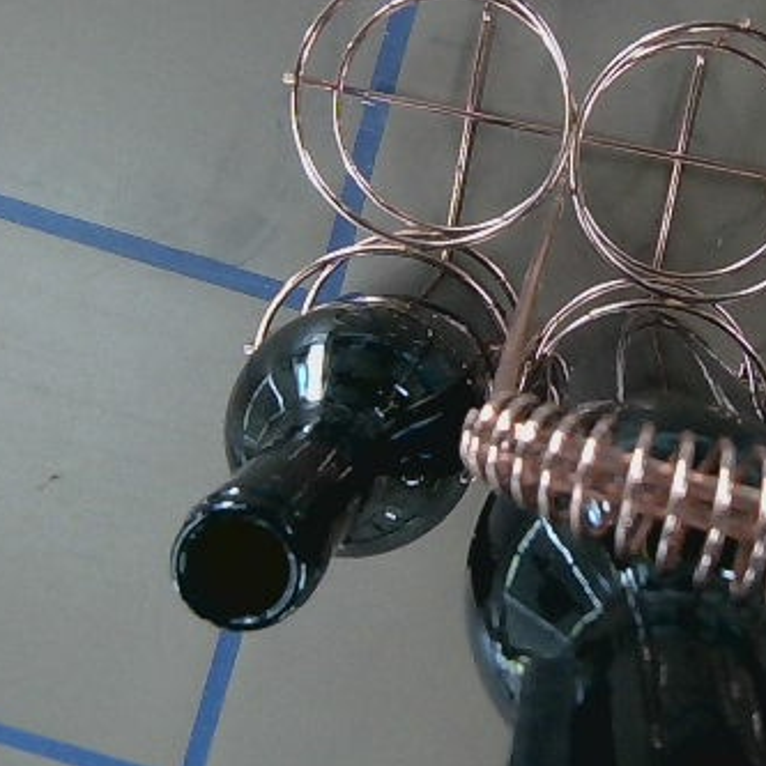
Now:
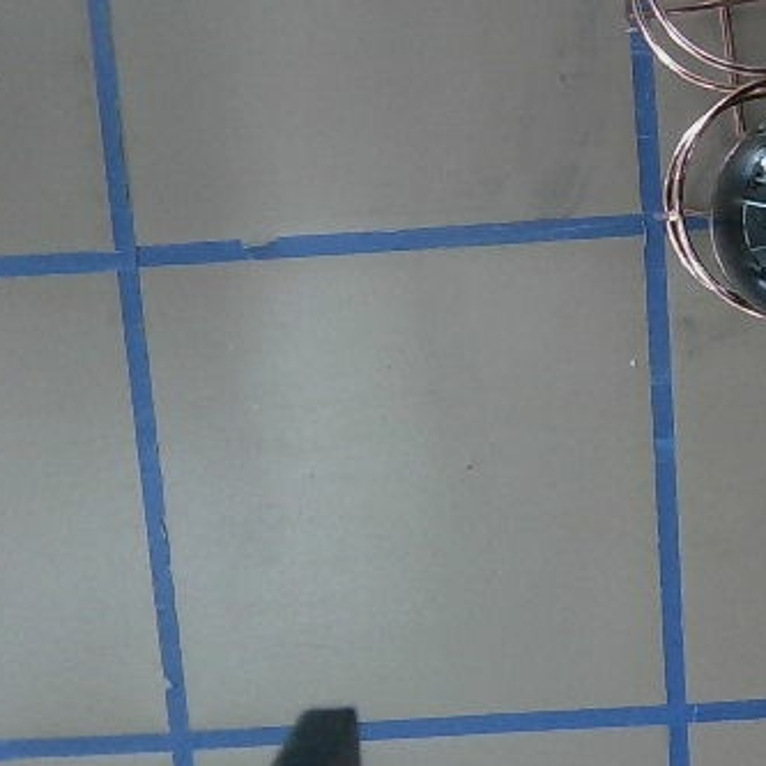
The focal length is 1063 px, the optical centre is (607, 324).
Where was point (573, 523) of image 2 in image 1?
[143, 570]
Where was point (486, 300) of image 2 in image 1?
[126, 317]
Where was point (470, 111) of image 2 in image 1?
[172, 120]
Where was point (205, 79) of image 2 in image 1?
out of view
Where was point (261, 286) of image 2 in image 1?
out of view
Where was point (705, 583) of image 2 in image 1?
[257, 675]
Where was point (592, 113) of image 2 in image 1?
[299, 172]
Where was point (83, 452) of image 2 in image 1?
out of view
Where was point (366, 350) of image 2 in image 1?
out of view
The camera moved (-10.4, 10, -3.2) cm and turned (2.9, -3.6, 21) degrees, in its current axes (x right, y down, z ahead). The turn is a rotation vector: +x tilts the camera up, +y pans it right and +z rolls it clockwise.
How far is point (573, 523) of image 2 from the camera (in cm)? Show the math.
Match in image 1: (143, 570)
Lens distortion: small
Corrected for the turn = (143, 570) rotated by (-2.9, 3.6, -21) degrees = (339, 758)
Disparity in y = 758 - 523 = 235 px
Pixels from centre = 758 - 324 = 434 px
Depth = (focal length · move down - pixels from centre · move ahead) / disparity = (1063 · 10 - 434 · (-3.2)) / 235 = (10630 - (-1388.8)) / 235 = 12018.8 / 235 = 51.1 cm
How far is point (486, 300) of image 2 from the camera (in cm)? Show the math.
Match in image 1: (126, 317)
Lens distortion: small
Corrected for the turn = (126, 317) rotated by (-2.9, 3.6, -21) degrees = (239, 527)
Disparity in x = 239 - 486 = -247 px
Pixels from centre = 239 - 607 = -368 px
Depth = (focal length · move right - pixels from centre · move ahead) / disparity = (1063 · (-10.4) - (-368) · (-3.2)) / (-247) = (-11055.2 - 1177.6) / (-247) = -12232.8 / (-247) = 49.5 cm
